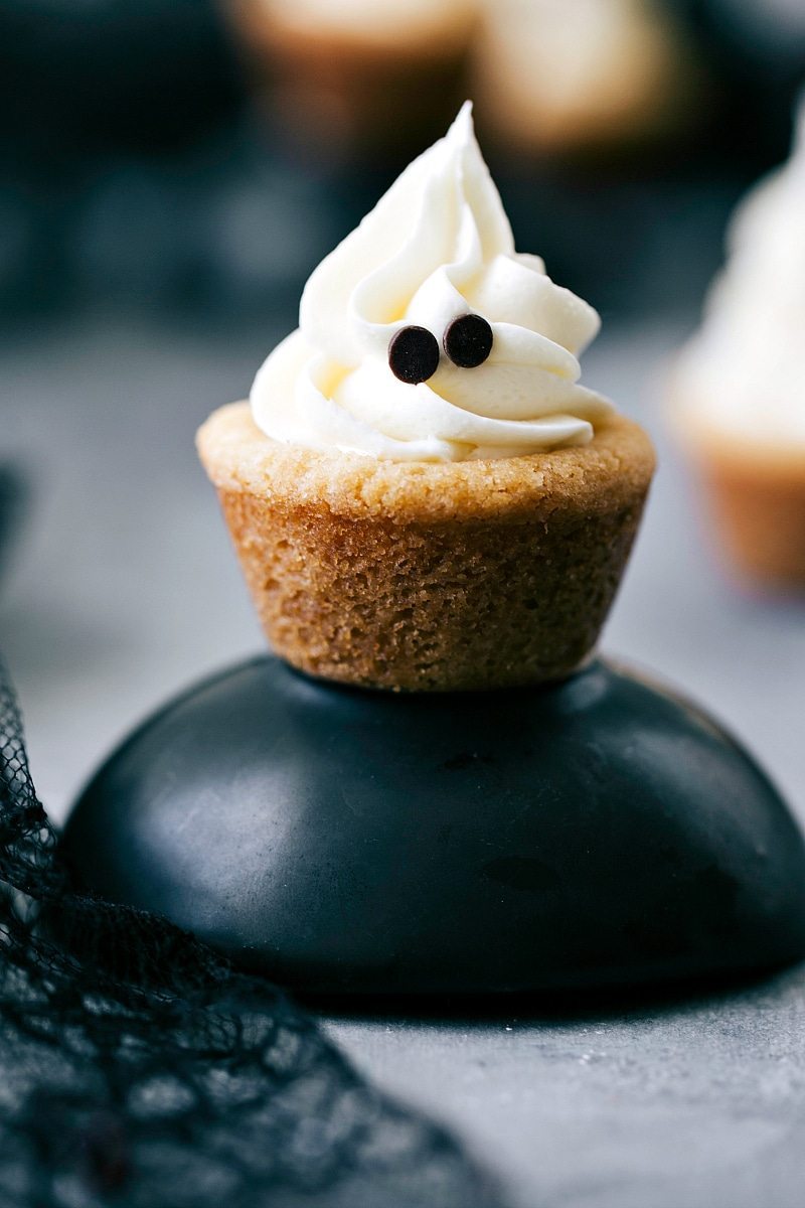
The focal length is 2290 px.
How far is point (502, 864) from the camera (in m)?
0.232
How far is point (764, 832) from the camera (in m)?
0.249
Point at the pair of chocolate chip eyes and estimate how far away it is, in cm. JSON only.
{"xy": [426, 348], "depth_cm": 23.5}
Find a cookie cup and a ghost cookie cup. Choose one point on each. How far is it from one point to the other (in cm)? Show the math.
Cookie cup: pixel (430, 555), depth ≈ 23.5 cm
Ghost cookie cup: pixel (430, 454), depth ≈ 23.6 cm
Difference in the image plane ≈ 1.0 cm
Depth difference = 23.6 - 23.5 = 0.1 cm
Straight-line distance = √(difference in the image plane² + depth difference²) = √(1.0² + 0.1²) = 1.0 cm
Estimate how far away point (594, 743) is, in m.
0.243
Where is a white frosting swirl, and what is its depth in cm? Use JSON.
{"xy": [430, 290], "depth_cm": 24.1}
